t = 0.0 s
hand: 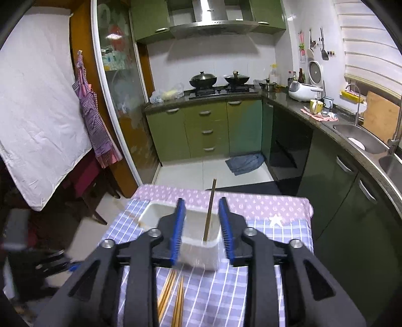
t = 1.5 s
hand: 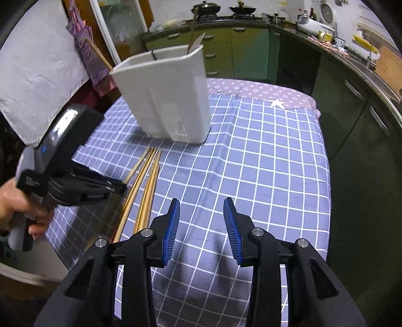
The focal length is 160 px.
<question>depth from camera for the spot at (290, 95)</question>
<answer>Somewhere near 320 millimeters.</answer>
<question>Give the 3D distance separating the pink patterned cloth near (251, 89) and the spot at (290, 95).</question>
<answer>Estimated: 105 millimeters.</answer>
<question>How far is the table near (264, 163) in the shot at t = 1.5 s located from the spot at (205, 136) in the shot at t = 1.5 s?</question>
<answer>Somewhere around 109 millimeters.</answer>
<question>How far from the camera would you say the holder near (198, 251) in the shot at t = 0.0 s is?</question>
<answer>I'd say 225 millimeters.</answer>
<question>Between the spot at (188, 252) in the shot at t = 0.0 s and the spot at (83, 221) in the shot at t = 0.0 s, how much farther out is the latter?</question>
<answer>My estimate is 1105 millimeters.</answer>
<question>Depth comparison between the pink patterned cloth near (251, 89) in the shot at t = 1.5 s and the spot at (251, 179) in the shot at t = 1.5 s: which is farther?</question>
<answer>The pink patterned cloth near (251, 89) in the shot at t = 1.5 s.</answer>
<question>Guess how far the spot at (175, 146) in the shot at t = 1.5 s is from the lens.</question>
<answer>Roughly 281 millimeters.</answer>
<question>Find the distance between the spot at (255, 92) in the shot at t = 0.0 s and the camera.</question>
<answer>Around 1483 millimeters.</answer>
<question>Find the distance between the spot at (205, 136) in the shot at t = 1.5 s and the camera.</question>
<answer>I'd estimate 265 millimeters.</answer>
